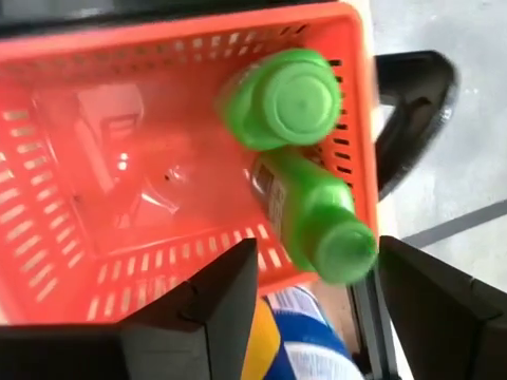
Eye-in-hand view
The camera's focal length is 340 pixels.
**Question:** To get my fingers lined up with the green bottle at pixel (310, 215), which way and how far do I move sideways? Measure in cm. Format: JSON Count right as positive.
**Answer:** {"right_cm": -0.4}

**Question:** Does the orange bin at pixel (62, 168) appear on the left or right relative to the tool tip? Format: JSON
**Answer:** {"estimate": "left"}

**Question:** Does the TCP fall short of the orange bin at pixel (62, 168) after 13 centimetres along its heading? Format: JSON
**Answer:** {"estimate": false}

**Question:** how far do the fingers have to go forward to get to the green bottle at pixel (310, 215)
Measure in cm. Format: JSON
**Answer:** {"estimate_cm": 0.9}

